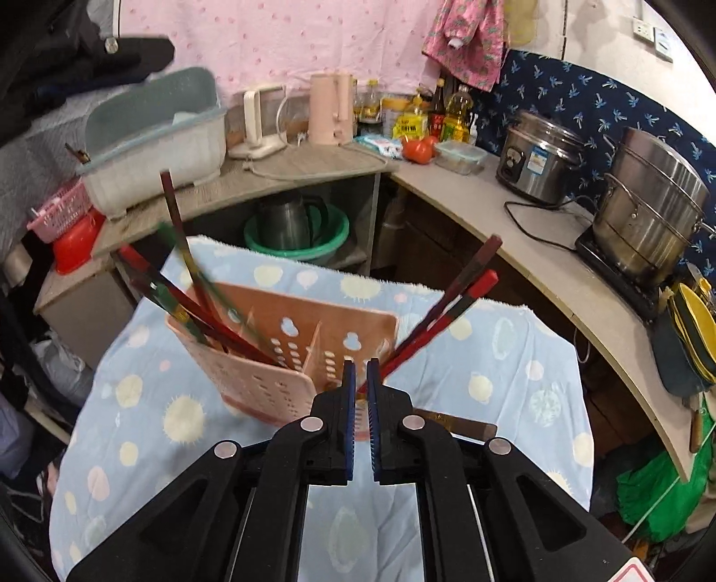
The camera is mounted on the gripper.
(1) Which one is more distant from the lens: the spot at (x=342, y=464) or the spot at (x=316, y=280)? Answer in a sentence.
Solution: I think the spot at (x=316, y=280).
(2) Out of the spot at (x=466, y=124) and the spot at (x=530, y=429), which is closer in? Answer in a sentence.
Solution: The spot at (x=530, y=429) is nearer the lens.
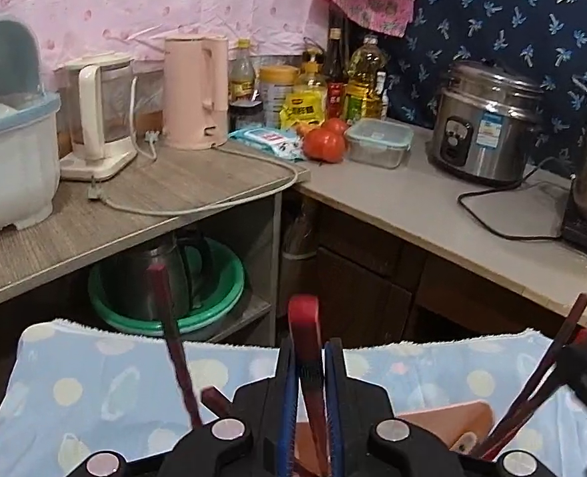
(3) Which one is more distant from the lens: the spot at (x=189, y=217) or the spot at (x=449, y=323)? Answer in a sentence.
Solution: I think the spot at (x=449, y=323).
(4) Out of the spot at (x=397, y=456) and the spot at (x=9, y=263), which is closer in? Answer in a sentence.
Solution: The spot at (x=397, y=456) is nearer the lens.
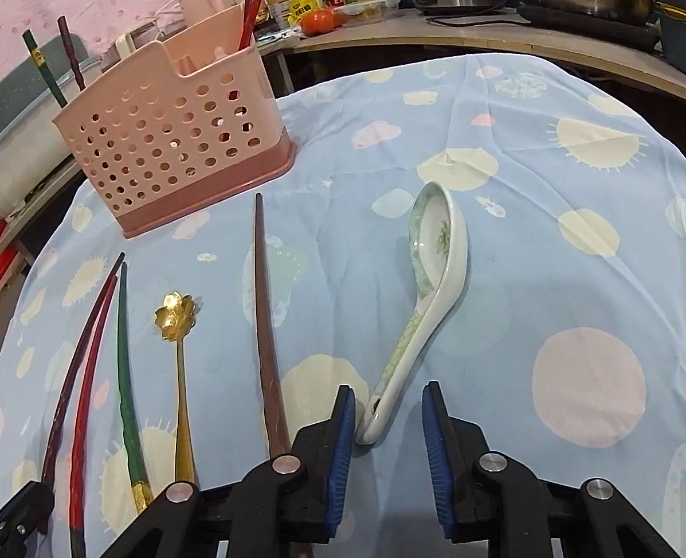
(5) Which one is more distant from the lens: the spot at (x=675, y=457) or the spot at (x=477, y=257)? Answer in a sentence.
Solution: I think the spot at (x=477, y=257).
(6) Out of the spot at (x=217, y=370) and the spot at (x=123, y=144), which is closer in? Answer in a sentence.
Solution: The spot at (x=217, y=370) is nearer the lens.
